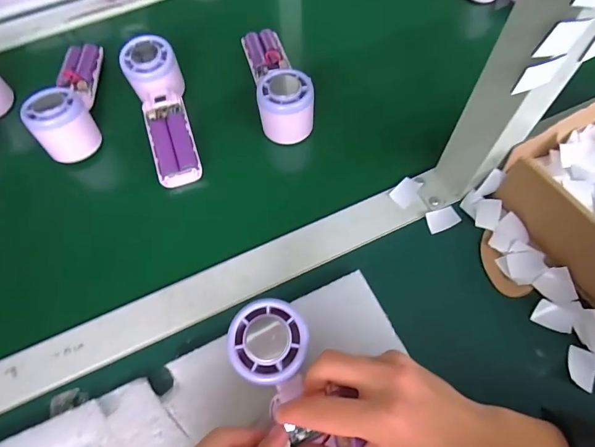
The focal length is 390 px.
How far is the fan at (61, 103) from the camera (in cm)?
43.7
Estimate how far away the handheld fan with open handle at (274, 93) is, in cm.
43.5
